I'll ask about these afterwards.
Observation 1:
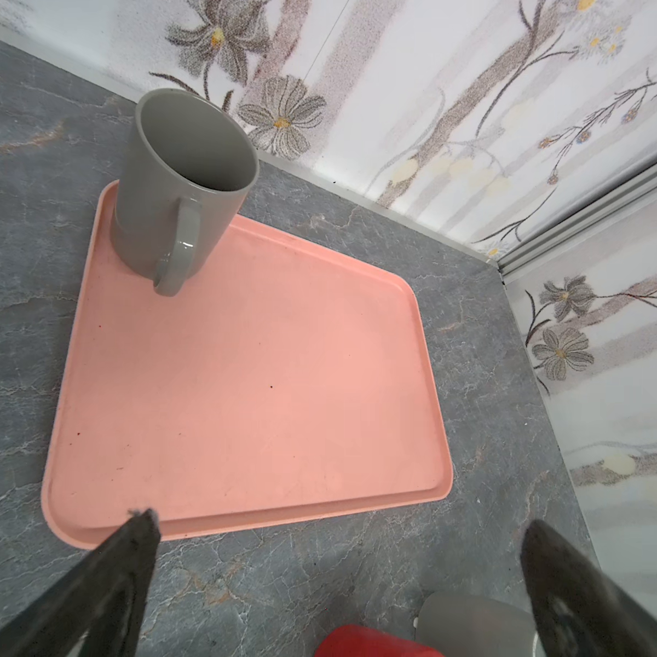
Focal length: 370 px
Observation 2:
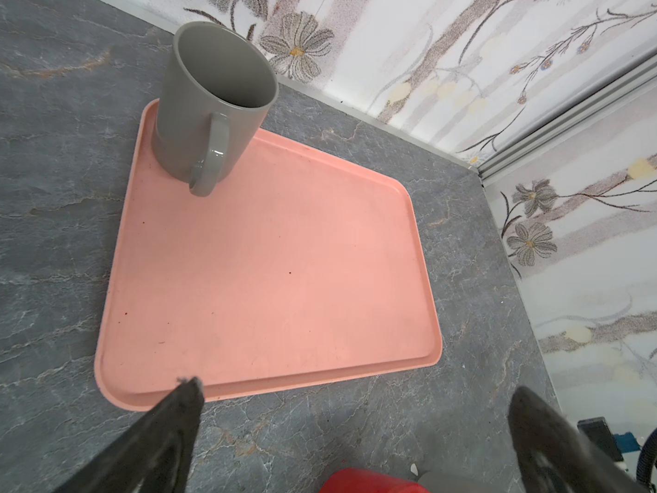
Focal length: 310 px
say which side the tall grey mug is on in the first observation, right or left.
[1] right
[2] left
[2] left

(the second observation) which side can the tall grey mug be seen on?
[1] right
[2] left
[2] left

